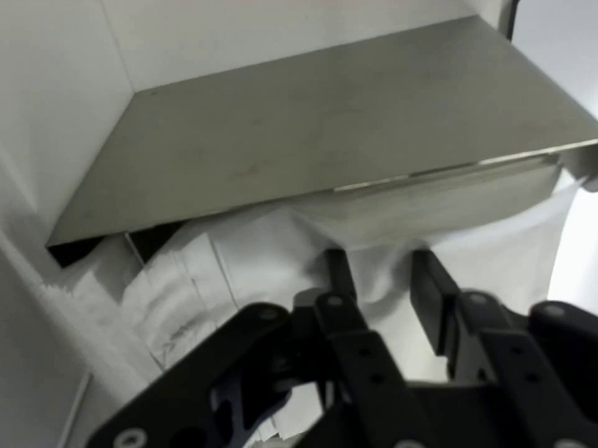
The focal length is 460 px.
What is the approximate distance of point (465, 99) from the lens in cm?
15.3

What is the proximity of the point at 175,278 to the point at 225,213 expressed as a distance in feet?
0.087

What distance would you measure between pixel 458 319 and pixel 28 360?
14.6 cm

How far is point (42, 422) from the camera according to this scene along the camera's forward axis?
163 mm

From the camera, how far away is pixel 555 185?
136 millimetres

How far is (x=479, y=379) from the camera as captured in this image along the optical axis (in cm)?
10.6

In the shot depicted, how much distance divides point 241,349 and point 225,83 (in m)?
0.140

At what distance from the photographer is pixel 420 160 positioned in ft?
0.436

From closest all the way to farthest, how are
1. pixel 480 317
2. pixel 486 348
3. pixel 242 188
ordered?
pixel 486 348 < pixel 480 317 < pixel 242 188

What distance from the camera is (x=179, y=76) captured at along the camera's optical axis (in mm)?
221

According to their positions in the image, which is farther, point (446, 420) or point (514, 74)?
point (514, 74)

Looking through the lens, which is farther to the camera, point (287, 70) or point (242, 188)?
point (287, 70)

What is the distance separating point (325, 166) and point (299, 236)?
0.077ft

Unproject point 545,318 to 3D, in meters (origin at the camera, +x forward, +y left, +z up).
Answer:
(0.119, -0.064, -0.025)

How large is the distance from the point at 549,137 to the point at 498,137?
0.013 metres

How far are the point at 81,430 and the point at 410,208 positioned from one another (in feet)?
0.516

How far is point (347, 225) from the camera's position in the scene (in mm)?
141

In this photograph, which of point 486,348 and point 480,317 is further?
point 480,317

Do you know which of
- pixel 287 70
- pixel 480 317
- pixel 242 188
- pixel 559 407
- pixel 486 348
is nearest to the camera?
pixel 559 407

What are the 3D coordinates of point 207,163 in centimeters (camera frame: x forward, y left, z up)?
(15.9, 3.2, 2.1)

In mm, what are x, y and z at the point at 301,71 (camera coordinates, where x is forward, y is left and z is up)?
(199, -1, 66)

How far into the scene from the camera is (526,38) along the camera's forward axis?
0.207 meters

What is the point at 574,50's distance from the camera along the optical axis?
21.1cm
